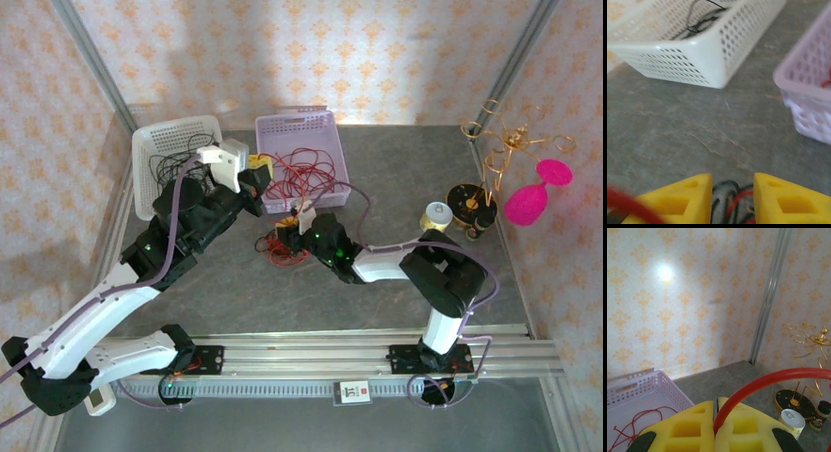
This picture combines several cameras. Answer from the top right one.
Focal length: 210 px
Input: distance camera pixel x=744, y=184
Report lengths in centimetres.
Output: The camera is 20.9 centimetres from pixel x=744, y=184.
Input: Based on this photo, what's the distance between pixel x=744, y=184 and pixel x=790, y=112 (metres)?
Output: Just about 0.098 metres.
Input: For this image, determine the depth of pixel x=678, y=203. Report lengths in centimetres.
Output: Estimated at 7.3 centimetres.
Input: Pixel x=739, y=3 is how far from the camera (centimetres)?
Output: 24.4 centimetres.
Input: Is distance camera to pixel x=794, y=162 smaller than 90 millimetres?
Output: No
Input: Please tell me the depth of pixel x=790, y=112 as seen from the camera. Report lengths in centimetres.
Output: 24.6 centimetres or so.
